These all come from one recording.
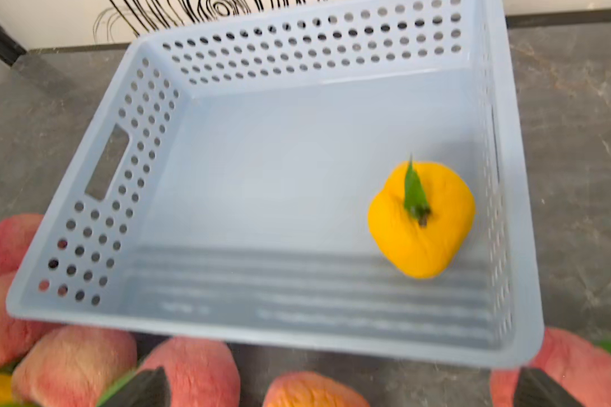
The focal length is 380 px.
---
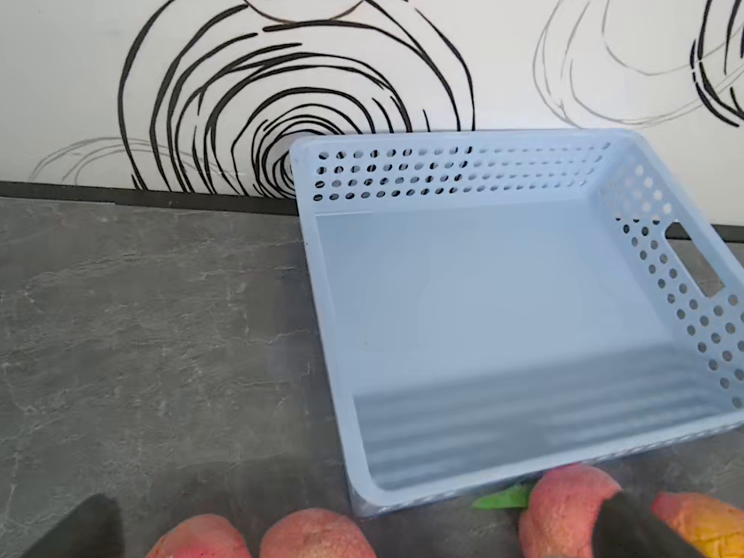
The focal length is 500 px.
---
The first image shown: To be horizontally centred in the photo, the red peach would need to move right.
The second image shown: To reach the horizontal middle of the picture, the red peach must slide left.
